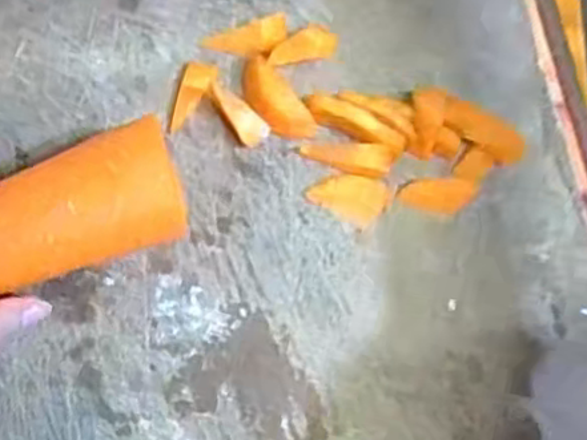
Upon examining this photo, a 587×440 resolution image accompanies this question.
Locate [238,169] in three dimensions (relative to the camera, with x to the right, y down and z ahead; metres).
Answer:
(-0.022, -0.019, 0.328)

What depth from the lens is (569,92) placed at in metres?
0.364

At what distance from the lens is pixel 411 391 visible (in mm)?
311

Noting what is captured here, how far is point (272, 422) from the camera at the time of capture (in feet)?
0.968

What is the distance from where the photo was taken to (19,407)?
0.276m

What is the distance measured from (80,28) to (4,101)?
0.144 ft

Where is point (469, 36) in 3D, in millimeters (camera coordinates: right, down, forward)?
(63, -69, 366)

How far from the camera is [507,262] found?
33.6 cm

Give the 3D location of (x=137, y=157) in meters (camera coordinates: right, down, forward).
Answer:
(-0.052, -0.021, 0.274)

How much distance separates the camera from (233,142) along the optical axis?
0.330m

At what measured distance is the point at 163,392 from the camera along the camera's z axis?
29.0 cm

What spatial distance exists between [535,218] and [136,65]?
0.529 feet

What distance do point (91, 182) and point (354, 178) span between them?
0.107 m

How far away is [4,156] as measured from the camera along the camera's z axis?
30.8 centimetres

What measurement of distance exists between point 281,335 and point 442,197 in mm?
81

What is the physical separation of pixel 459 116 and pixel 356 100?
4.0 centimetres

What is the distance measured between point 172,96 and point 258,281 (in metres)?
0.081

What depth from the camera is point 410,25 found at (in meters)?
0.364
